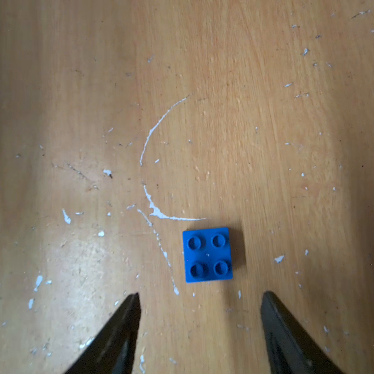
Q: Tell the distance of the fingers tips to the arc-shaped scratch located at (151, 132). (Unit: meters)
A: ~0.125 meters
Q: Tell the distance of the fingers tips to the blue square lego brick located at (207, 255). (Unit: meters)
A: ~0.044 meters
